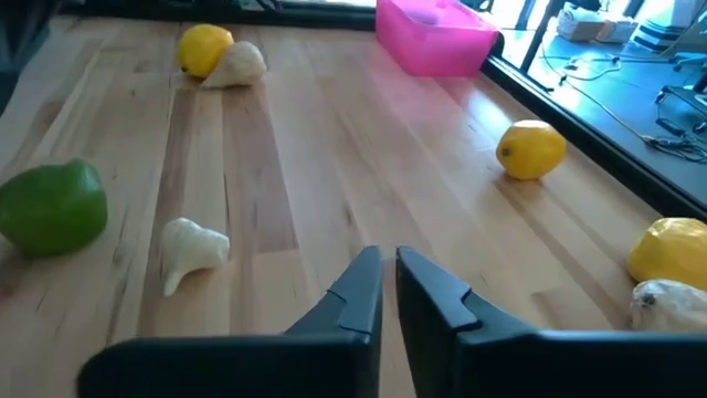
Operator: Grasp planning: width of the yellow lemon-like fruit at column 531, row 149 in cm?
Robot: 5.3
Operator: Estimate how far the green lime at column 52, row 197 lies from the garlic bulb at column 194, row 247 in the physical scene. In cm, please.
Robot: 7.6
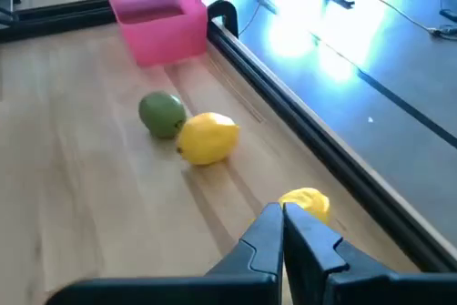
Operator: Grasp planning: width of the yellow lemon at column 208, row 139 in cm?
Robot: 6.1
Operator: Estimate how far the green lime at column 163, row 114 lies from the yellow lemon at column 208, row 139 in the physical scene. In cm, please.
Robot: 6.7
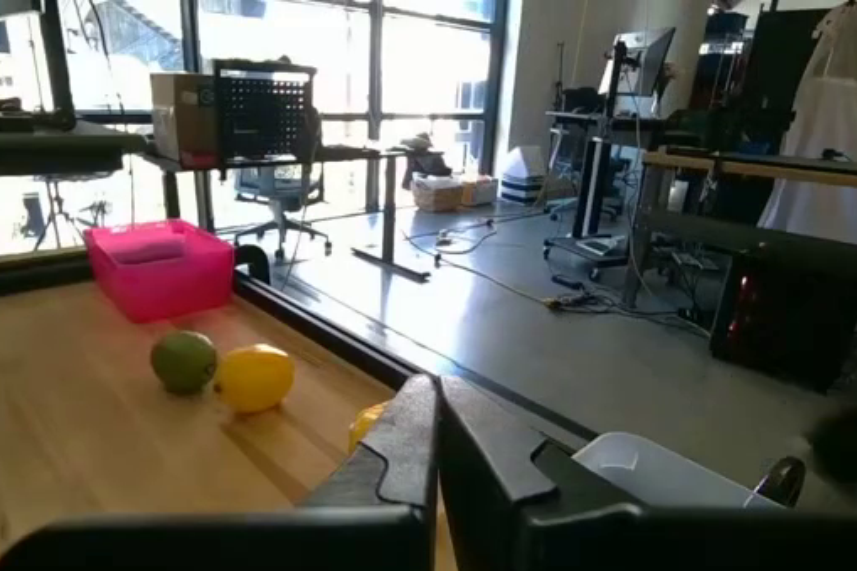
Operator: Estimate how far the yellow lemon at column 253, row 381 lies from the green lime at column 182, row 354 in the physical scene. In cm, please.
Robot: 7.3
